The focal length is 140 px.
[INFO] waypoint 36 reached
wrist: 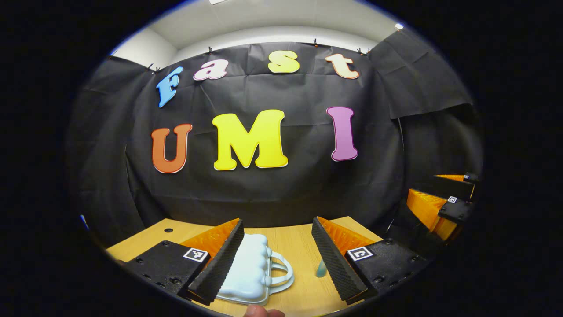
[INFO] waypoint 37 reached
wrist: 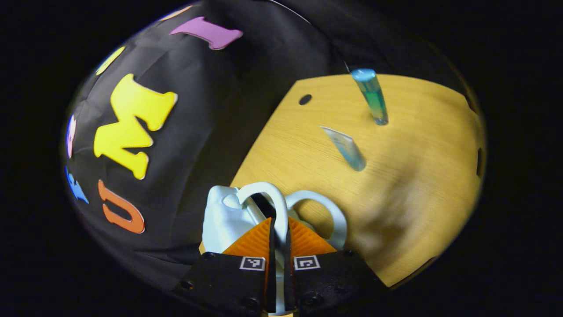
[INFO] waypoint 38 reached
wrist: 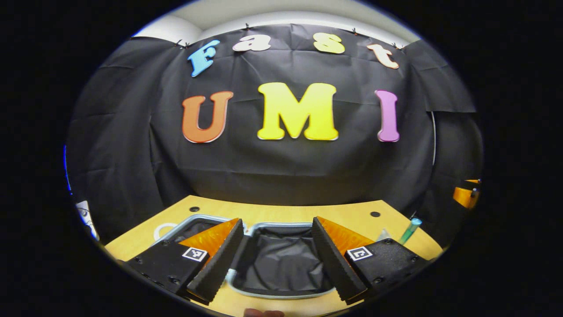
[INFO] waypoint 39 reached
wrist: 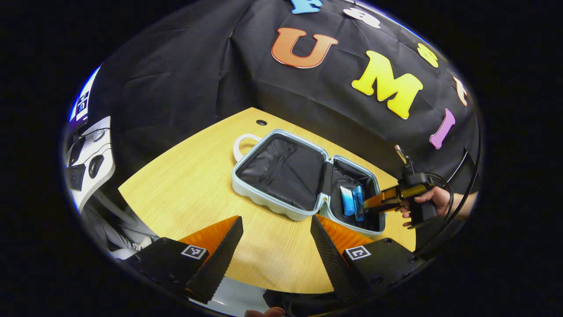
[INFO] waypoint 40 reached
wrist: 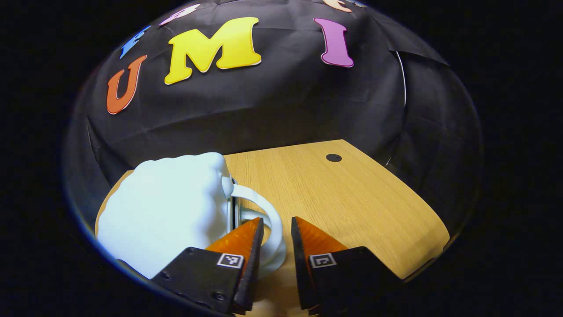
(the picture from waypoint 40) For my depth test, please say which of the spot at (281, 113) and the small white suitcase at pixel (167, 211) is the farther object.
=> From the camera's viewpoint, the farther of the spot at (281, 113) and the small white suitcase at pixel (167, 211) is the spot at (281, 113).
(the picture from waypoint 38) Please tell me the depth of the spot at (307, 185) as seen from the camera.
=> Relative to the camera, the spot at (307, 185) sits at a depth of 60.5cm.
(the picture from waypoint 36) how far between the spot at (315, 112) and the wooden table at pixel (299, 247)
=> The straight-line distance between the spot at (315, 112) and the wooden table at pixel (299, 247) is 64.7cm.
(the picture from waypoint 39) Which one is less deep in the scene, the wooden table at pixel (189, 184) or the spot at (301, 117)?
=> Between the spot at (301, 117) and the wooden table at pixel (189, 184), the nearer to the camera turns out to be the wooden table at pixel (189, 184).
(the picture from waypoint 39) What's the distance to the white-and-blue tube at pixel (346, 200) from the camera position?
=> The distance between the lens and the white-and-blue tube at pixel (346, 200) is 38.2cm.
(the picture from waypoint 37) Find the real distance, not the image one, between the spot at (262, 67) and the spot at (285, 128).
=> From the spot at (262, 67) to the spot at (285, 128) it is 32.3cm.
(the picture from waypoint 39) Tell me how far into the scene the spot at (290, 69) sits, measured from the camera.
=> The camera is separated from the spot at (290, 69) by 52.0cm.
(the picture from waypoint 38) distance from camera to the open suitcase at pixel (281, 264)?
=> The photo places the open suitcase at pixel (281, 264) at a depth of 26.1cm.
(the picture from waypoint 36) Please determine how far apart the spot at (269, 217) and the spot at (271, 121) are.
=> The distance separating the spot at (269, 217) and the spot at (271, 121) is roughly 48.3cm.
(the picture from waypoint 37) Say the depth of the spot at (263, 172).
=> From where the picture was taken, the spot at (263, 172) is about 45.4cm away.
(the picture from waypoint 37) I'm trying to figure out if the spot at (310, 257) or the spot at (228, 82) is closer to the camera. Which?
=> Of the spot at (310, 257) and the spot at (228, 82), nearest the camera position is the spot at (310, 257).
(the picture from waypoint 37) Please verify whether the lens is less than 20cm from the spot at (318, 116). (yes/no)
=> No.
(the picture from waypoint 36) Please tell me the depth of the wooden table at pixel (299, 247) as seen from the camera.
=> The wooden table at pixel (299, 247) lies at roughly 43.6cm from the camera.
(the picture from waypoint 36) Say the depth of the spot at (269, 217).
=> Looking through the camera, the spot at (269, 217) is about 58.8cm away.
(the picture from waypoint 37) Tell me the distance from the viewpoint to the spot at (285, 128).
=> From the lens, the spot at (285, 128) is about 47.5cm away.
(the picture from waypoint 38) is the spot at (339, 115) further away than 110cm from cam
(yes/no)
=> No.
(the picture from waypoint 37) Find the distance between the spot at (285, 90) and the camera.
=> From the look of it, the spot at (285, 90) is 54.9cm from the camera.
